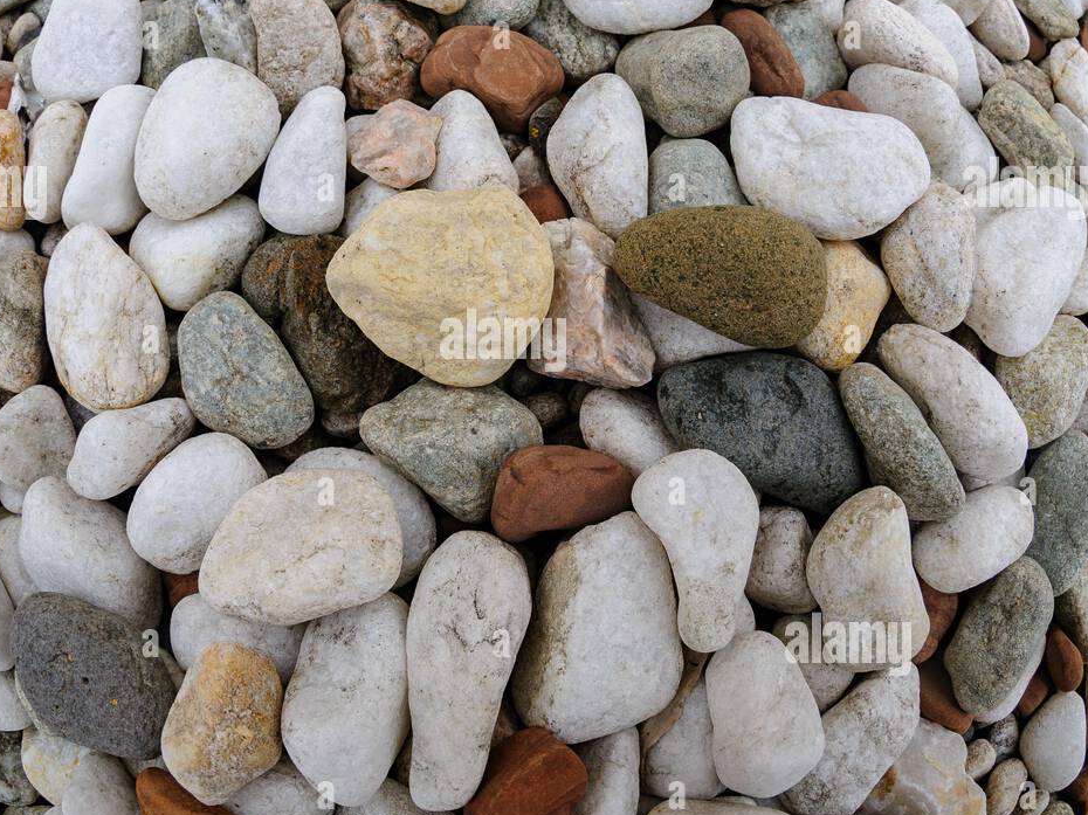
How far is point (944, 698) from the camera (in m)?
0.39
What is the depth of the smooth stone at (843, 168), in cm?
38.1
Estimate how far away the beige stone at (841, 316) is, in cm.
38.3
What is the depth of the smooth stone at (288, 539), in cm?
34.7
